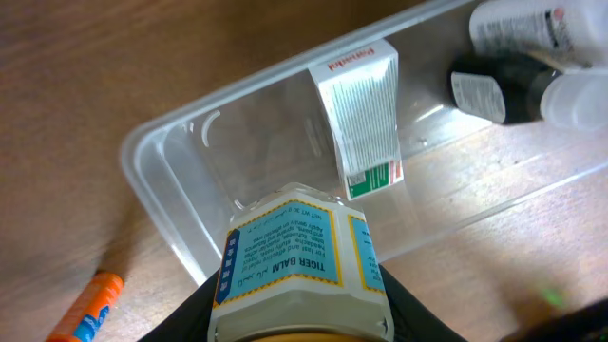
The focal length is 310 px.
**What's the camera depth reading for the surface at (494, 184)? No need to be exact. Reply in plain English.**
The camera is separated from the surface at (494, 184) by 31 centimetres.

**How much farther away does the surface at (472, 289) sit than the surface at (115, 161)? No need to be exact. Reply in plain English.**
In this image, the surface at (472, 289) is behind the surface at (115, 161) by roughly 10 centimetres.

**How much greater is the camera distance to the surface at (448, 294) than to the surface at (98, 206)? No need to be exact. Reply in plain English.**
The front-to-back separation from the surface at (98, 206) back to the surface at (448, 294) is 9 centimetres.

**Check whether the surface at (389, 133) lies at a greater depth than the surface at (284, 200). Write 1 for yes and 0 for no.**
1

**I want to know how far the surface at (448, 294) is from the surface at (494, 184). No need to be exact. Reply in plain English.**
The segment joining the surface at (448, 294) and the surface at (494, 184) has a length of 14 centimetres.

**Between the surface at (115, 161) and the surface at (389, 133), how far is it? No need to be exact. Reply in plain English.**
The distance separating the surface at (389, 133) and the surface at (115, 161) is roughly 22 centimetres.

